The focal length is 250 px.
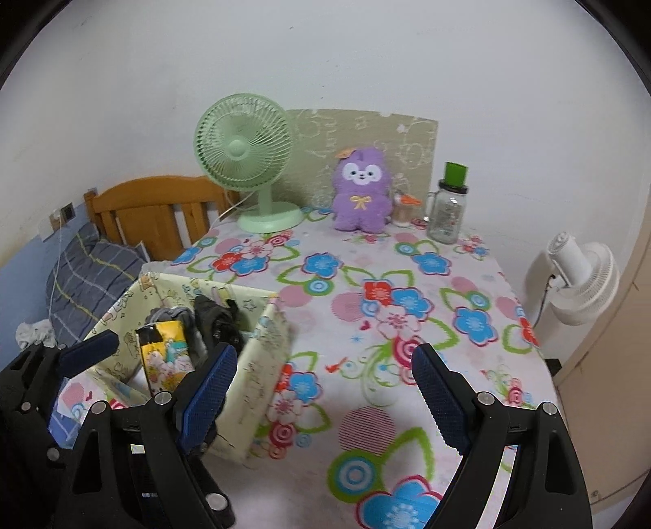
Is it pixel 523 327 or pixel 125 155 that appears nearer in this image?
pixel 523 327

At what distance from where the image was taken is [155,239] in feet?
2.82

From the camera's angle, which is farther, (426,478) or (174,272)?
(174,272)

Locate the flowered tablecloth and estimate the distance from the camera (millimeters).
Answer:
(407, 309), 364 millimeters

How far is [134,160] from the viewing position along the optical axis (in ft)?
2.26

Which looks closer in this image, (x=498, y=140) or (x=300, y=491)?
(x=300, y=491)

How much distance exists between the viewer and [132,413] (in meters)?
0.06

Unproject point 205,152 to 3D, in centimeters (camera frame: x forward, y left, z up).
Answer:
(44.0, 25.0, 26.7)

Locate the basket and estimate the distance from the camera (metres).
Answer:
[265,366], 0.214 metres

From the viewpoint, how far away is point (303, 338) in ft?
1.06

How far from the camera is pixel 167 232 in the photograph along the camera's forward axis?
831 mm

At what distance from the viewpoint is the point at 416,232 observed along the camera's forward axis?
1.909 feet

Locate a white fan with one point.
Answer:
(582, 277)

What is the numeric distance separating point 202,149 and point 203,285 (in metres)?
0.35

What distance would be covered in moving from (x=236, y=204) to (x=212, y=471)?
0.69 m

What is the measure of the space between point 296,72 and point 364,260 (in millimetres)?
523

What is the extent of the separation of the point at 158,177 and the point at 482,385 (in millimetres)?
1027

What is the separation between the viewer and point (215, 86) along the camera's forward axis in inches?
20.55

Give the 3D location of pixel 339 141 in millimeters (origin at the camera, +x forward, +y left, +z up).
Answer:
(587, -43, 361)

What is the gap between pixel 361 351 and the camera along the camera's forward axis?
0.30 metres
